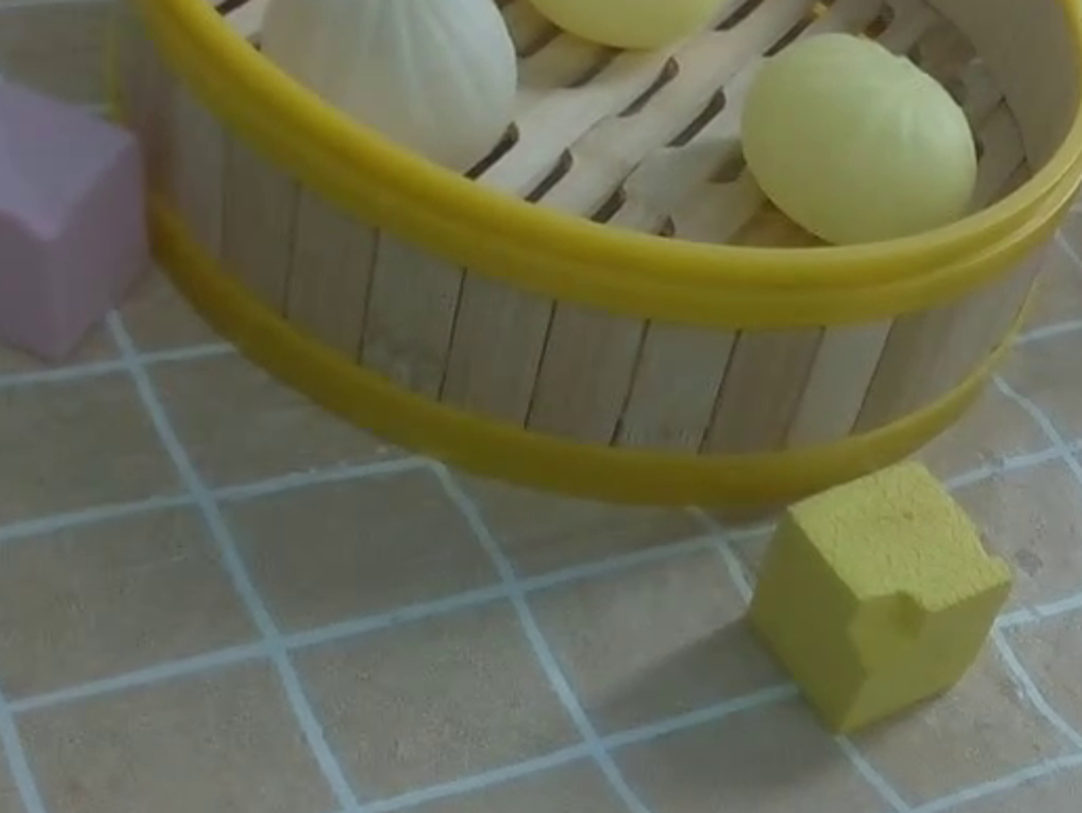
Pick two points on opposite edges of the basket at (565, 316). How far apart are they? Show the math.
Physical span ≈ 19.3 cm
Opposite edges: (152, 189), (1076, 189)
Apparent span = 1076 - 152 = 924 px
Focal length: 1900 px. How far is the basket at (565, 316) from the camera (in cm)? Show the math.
Distance = focal length · physical span / apparent span = 1900 · 19.3 / 924 = 39.7 cm
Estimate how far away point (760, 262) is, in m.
0.36
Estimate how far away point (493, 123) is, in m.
0.40
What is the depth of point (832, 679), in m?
0.37
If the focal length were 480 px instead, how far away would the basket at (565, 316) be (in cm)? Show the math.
Distance = focal length · physical span / apparent span = 480 · 19.3 / 924 = 10.0 cm
